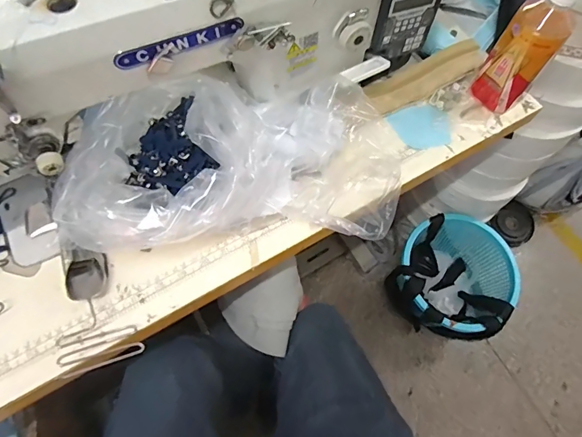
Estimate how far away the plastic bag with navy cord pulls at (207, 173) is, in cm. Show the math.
Endpoints: (64, 166), (403, 151)
Physical size ~ 38.1 cm
Apparent size = sqrt((403 - 64)**2 + (166 - 151)**2) = 339 px
Focal length ~ 400 px
Depth = focal length * physical size / apparent size = 400 * 38.1 / 339 = 45.0 cm
